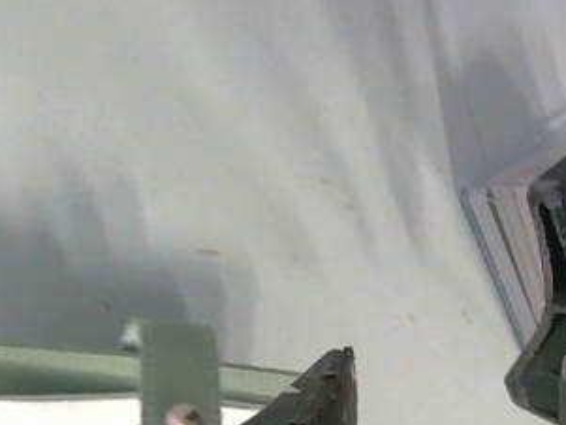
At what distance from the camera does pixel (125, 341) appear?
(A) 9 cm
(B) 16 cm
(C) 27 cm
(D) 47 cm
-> C
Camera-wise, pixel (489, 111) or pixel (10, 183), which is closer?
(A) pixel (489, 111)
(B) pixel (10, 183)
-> B
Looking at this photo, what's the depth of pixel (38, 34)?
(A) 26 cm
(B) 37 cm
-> A
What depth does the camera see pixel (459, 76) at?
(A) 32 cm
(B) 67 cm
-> A
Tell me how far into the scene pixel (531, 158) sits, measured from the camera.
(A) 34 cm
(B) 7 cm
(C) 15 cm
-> A
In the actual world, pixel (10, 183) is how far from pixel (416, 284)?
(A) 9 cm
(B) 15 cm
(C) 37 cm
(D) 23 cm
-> B
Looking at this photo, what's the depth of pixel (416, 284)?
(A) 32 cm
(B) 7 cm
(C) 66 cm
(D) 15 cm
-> A
